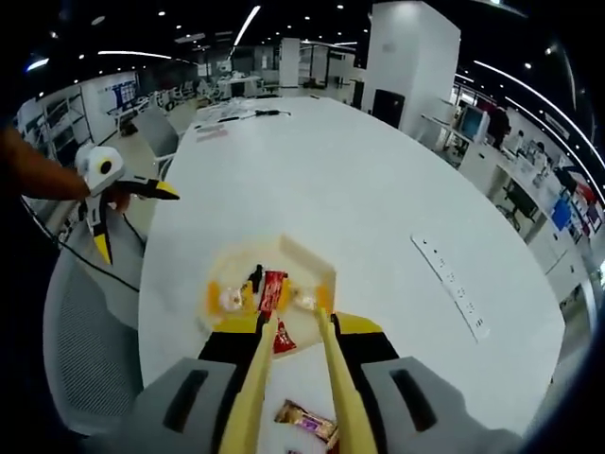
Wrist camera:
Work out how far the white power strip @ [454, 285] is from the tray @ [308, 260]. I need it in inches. 12.5
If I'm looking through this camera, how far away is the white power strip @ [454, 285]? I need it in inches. 12.4
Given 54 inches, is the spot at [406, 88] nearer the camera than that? no
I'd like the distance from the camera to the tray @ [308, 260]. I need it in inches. 12.9
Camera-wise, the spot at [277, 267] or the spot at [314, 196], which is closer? spot at [277, 267]
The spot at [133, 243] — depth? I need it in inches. 13.2
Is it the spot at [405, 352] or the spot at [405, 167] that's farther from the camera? spot at [405, 167]
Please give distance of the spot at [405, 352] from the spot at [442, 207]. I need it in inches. 17.9
